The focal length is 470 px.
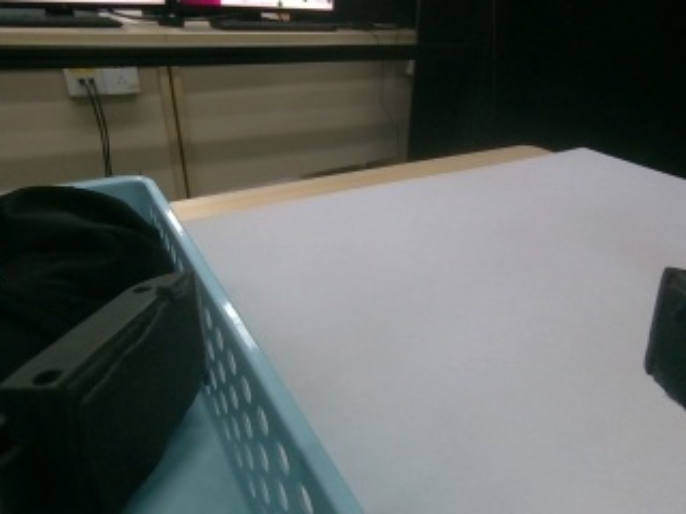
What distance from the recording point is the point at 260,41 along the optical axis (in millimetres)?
1446

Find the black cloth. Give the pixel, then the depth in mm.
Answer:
[41, 258], 211 mm

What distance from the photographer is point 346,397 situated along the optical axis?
9.70 inches

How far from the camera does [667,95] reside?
99.4 centimetres

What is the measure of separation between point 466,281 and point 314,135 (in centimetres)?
149.9

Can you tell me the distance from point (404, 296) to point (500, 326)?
0.069 metres

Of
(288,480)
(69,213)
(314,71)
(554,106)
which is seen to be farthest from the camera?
(314,71)

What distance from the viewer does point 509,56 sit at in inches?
59.29

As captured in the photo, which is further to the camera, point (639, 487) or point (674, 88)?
point (674, 88)

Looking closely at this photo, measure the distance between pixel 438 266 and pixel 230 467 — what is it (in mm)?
221

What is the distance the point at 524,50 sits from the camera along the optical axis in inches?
56.36

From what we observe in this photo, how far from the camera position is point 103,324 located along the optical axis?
0.070 metres

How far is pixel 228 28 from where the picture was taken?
4.897 feet

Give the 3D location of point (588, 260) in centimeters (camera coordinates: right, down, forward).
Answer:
(20.9, 0.3, 38.1)

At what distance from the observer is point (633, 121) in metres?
1.089

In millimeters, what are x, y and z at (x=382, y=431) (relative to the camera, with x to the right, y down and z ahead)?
(20, 86, 227)

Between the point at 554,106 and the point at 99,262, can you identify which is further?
the point at 554,106

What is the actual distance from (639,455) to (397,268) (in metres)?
0.200
